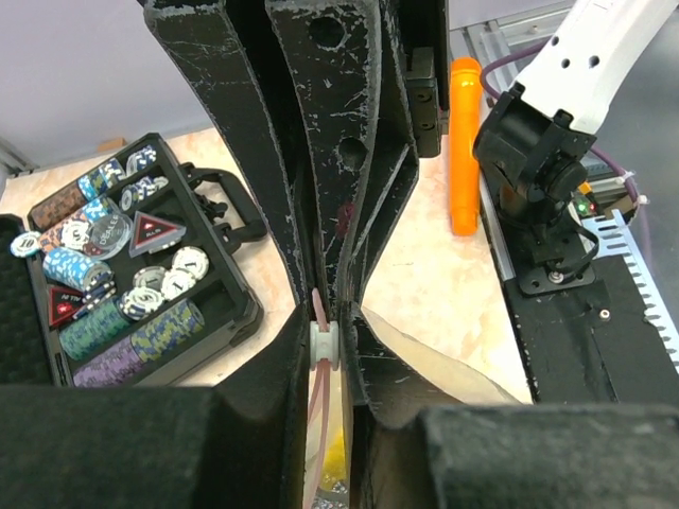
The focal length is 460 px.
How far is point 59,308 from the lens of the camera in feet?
1.645

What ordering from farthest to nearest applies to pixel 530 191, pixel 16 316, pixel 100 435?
pixel 16 316 > pixel 530 191 > pixel 100 435

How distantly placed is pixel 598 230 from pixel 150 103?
0.657m

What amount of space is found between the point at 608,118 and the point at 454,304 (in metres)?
0.288

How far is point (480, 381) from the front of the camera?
415 millimetres

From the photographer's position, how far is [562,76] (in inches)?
13.80

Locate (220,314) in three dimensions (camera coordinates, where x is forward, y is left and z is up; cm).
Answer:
(47.3, 12.4, -6.2)

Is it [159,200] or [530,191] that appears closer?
[530,191]

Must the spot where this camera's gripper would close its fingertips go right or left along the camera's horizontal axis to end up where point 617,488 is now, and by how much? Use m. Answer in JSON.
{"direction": "right", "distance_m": 0.022}

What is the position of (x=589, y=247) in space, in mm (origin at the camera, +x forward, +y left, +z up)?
(453, -245, 7)

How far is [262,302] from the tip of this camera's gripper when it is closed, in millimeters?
378

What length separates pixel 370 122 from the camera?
109 millimetres

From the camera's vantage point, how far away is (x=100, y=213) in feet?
1.809

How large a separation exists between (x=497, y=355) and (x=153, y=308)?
0.352 m

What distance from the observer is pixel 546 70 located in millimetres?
358

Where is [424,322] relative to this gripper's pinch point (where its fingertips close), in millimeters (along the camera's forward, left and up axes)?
(317, -90, -50)

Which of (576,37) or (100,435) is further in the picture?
(576,37)

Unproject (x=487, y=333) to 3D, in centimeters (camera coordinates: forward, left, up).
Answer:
(44.8, -14.3, -7.7)

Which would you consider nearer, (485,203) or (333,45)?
(333,45)

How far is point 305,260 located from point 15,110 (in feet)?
2.578

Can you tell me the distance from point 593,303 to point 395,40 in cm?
39.8

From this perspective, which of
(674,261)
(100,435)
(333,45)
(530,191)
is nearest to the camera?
(100,435)

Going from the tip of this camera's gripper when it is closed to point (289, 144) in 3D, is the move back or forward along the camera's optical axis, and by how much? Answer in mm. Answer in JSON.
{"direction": "back", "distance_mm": 25}

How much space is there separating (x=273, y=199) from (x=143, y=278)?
1.355ft

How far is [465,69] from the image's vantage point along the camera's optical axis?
55.6 cm

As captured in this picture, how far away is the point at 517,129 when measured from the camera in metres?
0.375

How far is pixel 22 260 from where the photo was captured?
56.4 centimetres
